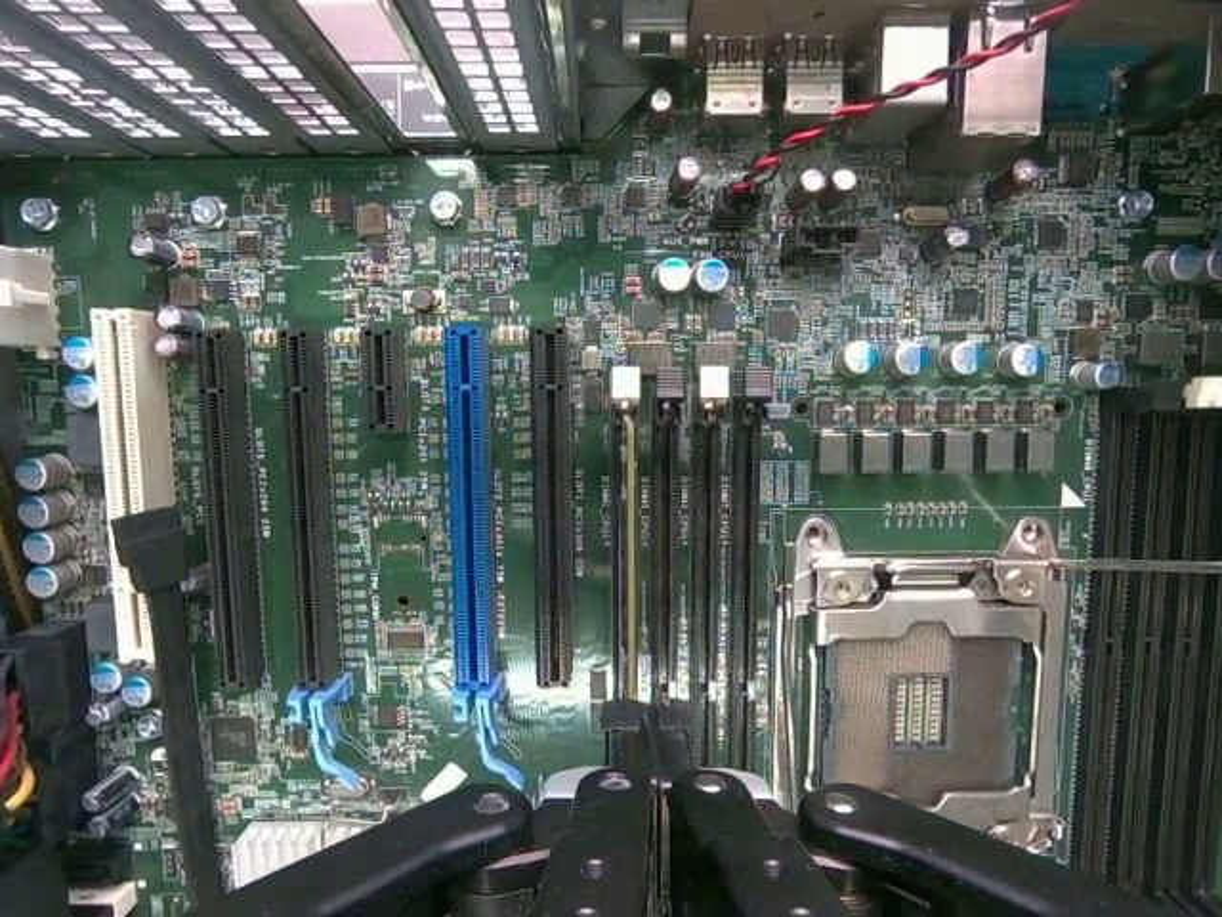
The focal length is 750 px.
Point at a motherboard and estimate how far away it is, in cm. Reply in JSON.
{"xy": [524, 444], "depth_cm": 19.3}
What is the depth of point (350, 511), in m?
0.194
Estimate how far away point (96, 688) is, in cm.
19.1
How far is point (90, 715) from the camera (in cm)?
18.8
